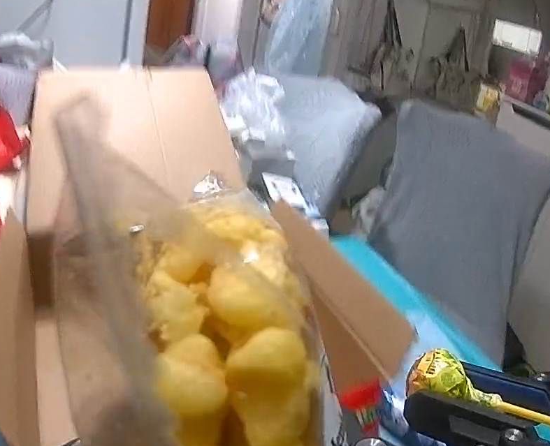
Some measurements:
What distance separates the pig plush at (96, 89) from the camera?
Not in this picture.

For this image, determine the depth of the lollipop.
About 15.5 cm.

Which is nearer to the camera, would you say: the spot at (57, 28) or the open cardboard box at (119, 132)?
The open cardboard box at (119, 132).

